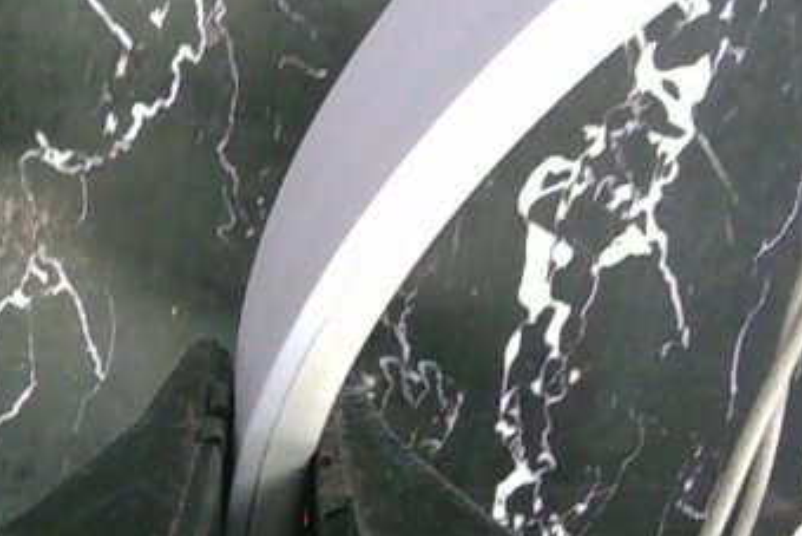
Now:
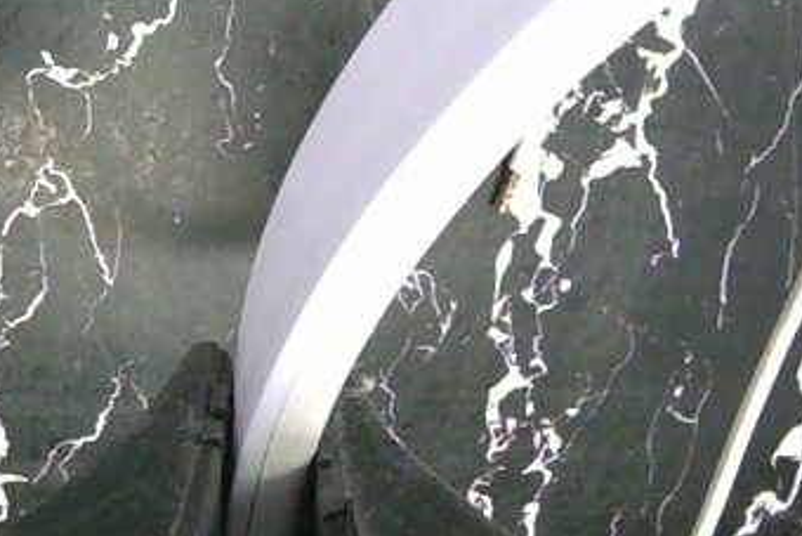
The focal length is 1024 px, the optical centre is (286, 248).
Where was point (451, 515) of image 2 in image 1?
on the gripper
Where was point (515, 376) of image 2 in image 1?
[523, 471]
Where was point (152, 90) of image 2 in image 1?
[151, 175]
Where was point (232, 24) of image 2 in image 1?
[236, 106]
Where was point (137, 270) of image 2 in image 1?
[132, 363]
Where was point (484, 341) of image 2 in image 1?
[492, 435]
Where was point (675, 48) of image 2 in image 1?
[686, 133]
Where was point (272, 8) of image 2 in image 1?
[278, 89]
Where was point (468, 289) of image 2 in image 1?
[475, 380]
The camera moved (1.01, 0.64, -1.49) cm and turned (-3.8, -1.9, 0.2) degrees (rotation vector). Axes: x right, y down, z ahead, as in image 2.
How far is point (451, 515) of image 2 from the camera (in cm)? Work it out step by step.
Same point in image 1: it moves with the camera, so can't triangulate
Depth ≈ 8.5 cm
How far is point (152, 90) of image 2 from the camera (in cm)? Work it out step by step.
Same point in image 1: (151, 175)
Lens distortion: small
Corrected for the turn = (151, 175) rotated by (3.8, 1.9, -0.2) degrees = (184, 107)
Disparity in x = 184 − 152 = 32 px
Pixels from centre = 184 − 286 = -102 px
Depth = (focal length × move right − pixels from centre × move ahead) ÷ disparity = (1024 × 1.01 − (-102) × (-1.49)) ÷ 32 = (1034.24 − 151.98) ÷ 32 = 882.26 ÷ 32 = 27.6 cm
